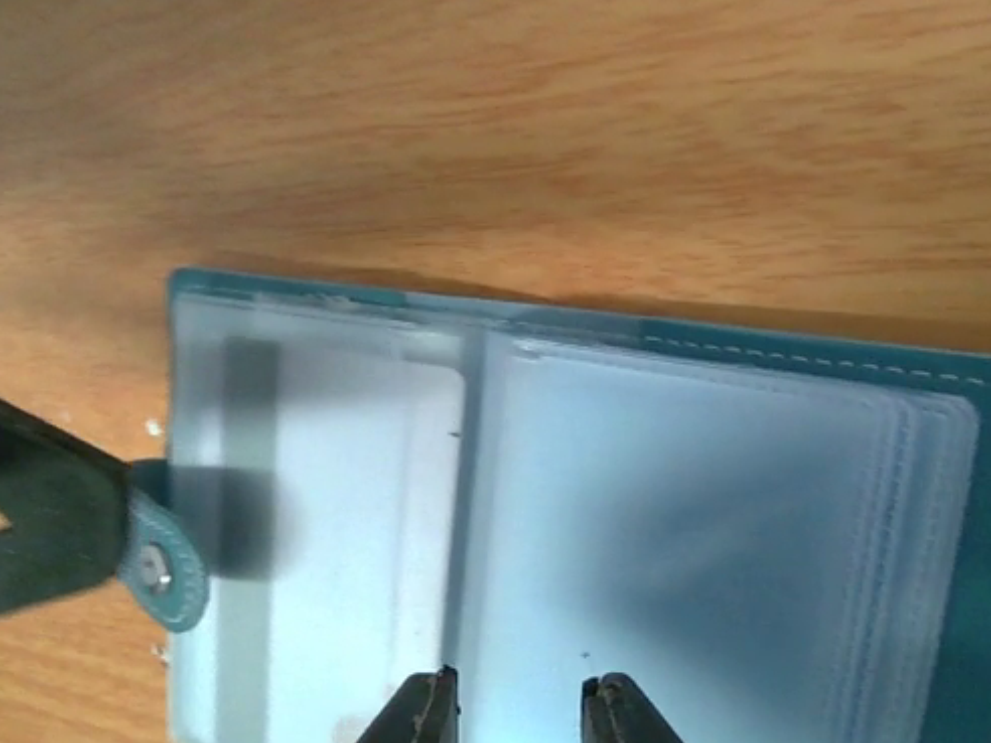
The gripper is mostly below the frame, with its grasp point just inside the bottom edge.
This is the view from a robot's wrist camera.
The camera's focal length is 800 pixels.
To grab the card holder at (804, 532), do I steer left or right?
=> right
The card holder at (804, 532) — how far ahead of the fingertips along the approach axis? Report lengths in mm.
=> 16 millimeters
